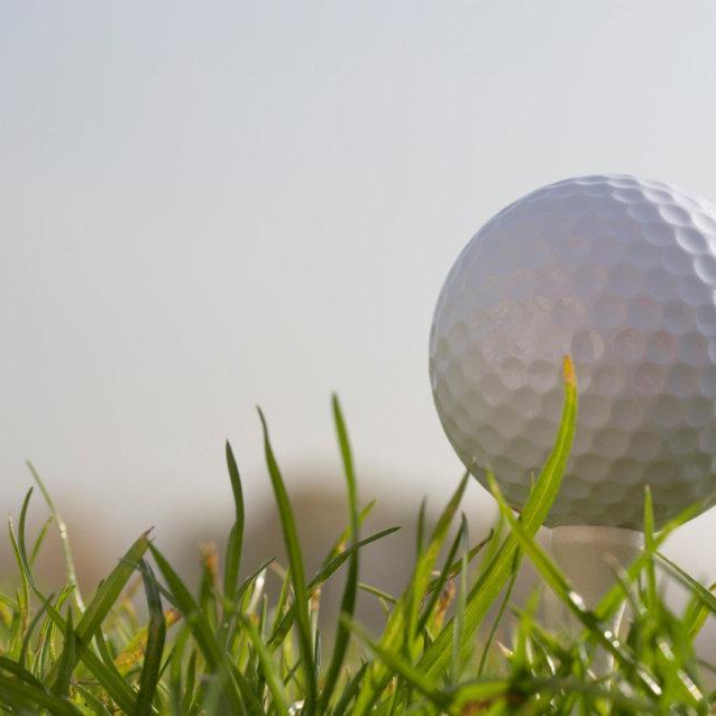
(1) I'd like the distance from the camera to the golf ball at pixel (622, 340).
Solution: 8.0 inches
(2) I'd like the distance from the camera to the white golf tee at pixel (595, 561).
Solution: 8.3 inches
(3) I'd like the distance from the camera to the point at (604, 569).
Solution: 8.3 inches
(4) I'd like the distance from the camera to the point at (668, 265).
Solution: 8.4 inches
